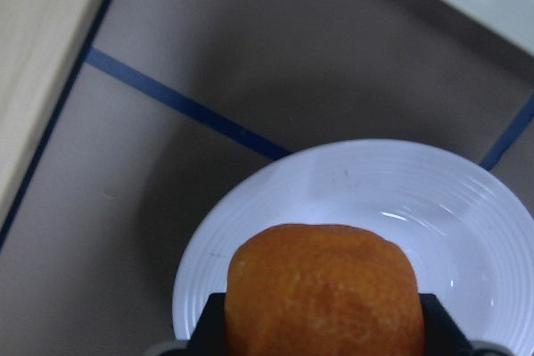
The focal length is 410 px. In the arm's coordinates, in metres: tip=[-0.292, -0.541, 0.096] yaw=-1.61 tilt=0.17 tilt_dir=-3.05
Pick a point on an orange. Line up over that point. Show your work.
Orange: at (324, 301)
Where the gripper would land: (306, 225)
Offset right in the picture ~ -0.001 m
Offset up in the picture ~ 0.027 m (as if seen from straight overhead; perspective puts the point's pixel below the landing spot)
Picture right, in the arm's axes = (cos(yaw), sin(yaw)) = (cos(-1.61), sin(-1.61)) = (-0.039, -0.999)
Picture up, in the arm's axes = (-sin(yaw), cos(yaw)) = (0.999, -0.039)
Move = offset right * picture right + offset up * picture up = -0.001 * (-0.039, -0.999) + 0.027 * (0.999, -0.039) = (0.027, 0.000) m
New position = tip + move = (-0.292, -0.541) + (0.027, 0.000) = (-0.265, -0.541) m
Length of the move = sqrt(0.027**2 + 0.000**2) = 0.027 m
Lined up before the move (within 0.02 m)? 0.027 >= 0.02, so no
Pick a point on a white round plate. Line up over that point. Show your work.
White round plate: at (470, 240)
Where the gripper would land: (306, 225)
Offset right in the picture ~ 0.095 m
Offset up in the picture ~ -0.010 m
Picture right, in the arm's axes = (cos(yaw), sin(yaw)) = (cos(-1.61), sin(-1.61)) = (-0.039, -0.999)
Picture up, in the arm's axes = (-sin(yaw), cos(yaw)) = (0.999, -0.039)
Move = offset right * picture right + offset up * picture up = 0.095 * (-0.039, -0.999) + (-0.010) * (0.999, -0.039) = (-0.014, -0.095) m
New position = tip + move = (-0.292, -0.541) + (-0.014, -0.095) = (-0.306, -0.636) m
Length of the move = sqrt((-0.014)**2 + (-0.095)**2) = 0.096 m
Lined up before the move (within 0.02 m)? 0.096 >= 0.02, so no
